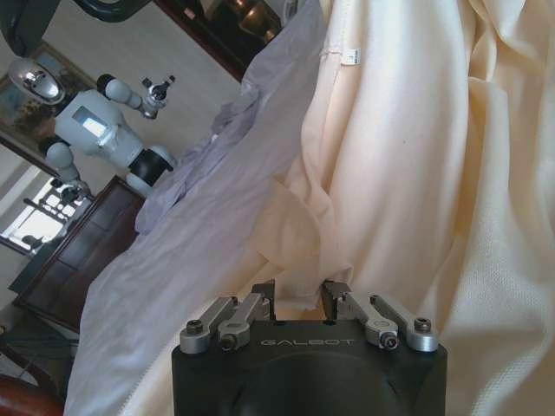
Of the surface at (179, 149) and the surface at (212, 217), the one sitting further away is the surface at (179, 149).
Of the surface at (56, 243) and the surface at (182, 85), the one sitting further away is the surface at (182, 85).
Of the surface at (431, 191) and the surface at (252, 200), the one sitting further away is the surface at (252, 200).
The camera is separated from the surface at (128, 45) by 314 centimeters.
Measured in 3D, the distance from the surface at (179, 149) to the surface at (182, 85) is 64 centimeters.
